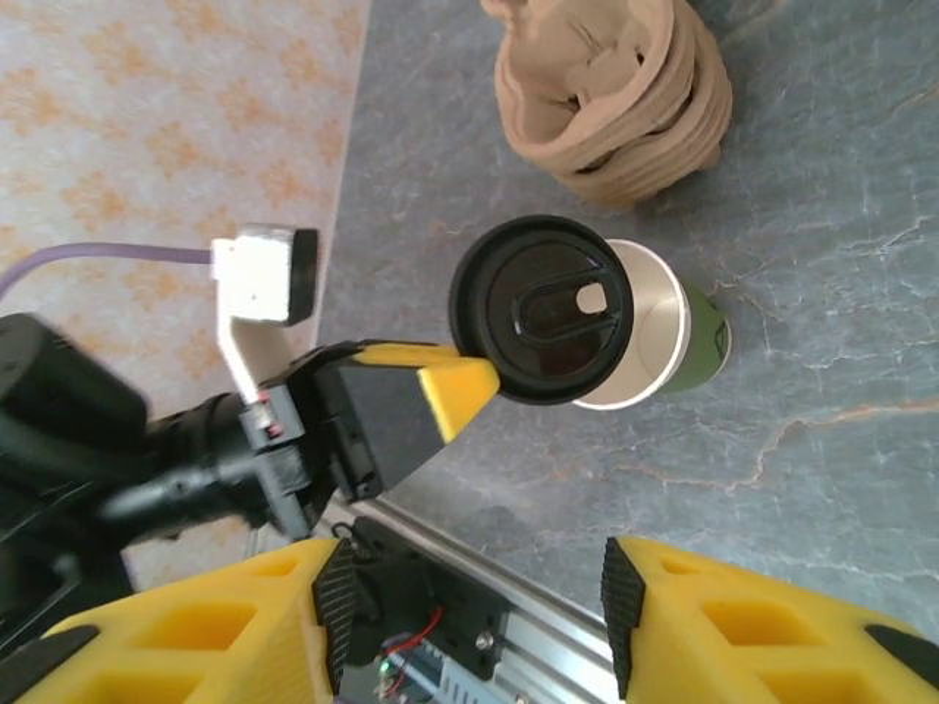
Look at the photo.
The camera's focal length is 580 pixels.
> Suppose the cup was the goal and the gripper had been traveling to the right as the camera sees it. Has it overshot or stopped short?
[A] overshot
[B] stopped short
B
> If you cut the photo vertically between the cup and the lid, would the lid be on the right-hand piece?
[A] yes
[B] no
B
